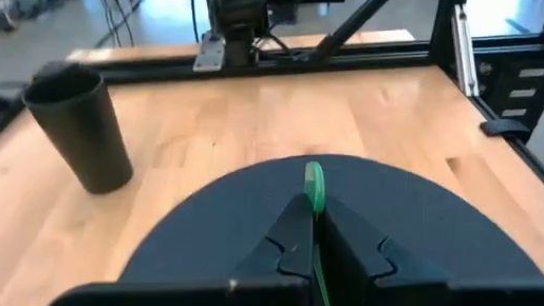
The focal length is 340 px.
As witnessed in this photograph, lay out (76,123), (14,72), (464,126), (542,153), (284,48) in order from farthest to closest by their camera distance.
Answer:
(14,72), (542,153), (284,48), (464,126), (76,123)

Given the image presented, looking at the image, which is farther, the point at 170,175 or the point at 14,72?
the point at 14,72

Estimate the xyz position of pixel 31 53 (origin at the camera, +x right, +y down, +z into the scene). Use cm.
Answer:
(-218.6, -90.8, 310.6)

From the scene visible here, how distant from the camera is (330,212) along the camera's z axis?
8.9 cm

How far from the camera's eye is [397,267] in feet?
0.201

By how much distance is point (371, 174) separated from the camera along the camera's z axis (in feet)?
1.321

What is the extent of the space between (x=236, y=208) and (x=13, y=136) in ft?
1.272

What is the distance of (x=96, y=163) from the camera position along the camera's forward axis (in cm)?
38.4

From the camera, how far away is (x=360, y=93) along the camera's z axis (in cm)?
55.2

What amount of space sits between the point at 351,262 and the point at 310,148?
0.390 meters

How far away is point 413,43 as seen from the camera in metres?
0.645

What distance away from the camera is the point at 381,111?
0.511 metres

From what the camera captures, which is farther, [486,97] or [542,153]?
[542,153]

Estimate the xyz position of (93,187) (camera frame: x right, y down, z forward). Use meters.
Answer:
(-0.209, 0.040, 0.405)

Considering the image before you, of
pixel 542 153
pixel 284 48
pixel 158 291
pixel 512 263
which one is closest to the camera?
pixel 158 291

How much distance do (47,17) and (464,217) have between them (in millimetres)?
4756

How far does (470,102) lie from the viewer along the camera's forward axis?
0.513 metres

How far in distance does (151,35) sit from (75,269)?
3.095 meters

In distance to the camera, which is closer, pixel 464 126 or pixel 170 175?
pixel 170 175

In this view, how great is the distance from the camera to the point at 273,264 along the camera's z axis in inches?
2.50

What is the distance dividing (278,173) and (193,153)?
0.406 feet

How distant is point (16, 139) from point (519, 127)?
0.719m

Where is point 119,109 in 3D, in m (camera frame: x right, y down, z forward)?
(-0.249, -0.072, 0.564)
